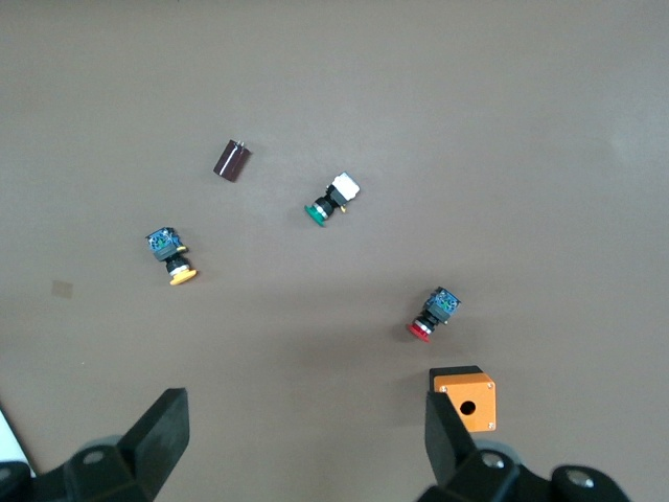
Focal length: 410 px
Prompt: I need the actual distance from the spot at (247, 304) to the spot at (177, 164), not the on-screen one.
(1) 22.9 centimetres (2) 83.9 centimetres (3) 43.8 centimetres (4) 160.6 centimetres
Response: 1

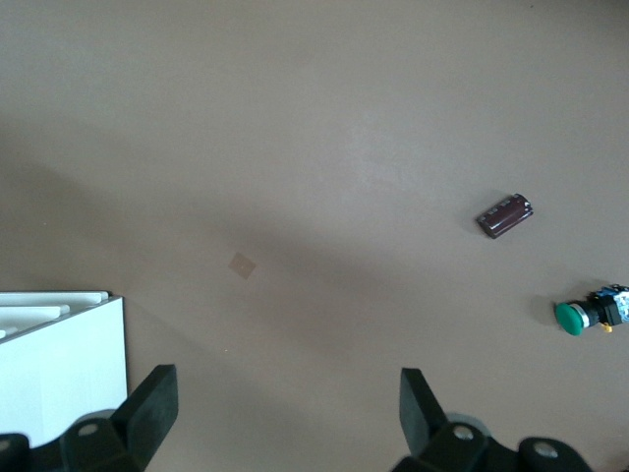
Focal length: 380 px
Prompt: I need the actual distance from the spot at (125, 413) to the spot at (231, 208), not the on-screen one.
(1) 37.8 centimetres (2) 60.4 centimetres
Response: 1

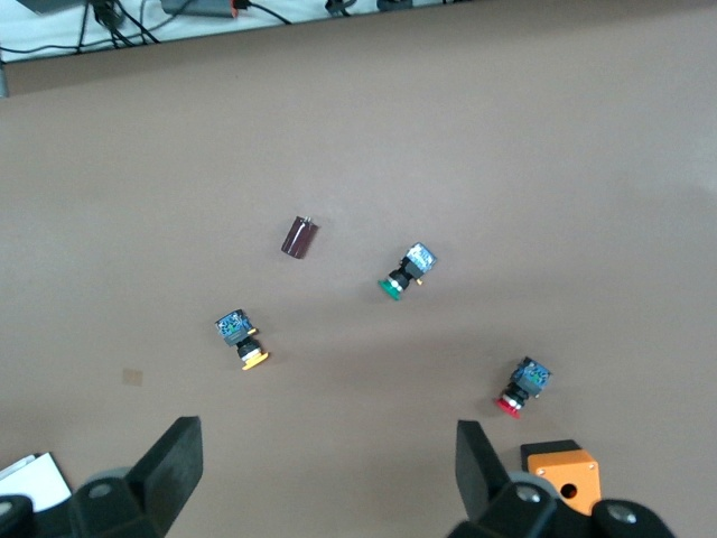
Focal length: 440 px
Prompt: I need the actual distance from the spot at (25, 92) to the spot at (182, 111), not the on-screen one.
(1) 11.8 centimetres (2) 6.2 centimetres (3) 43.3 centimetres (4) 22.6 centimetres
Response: 4

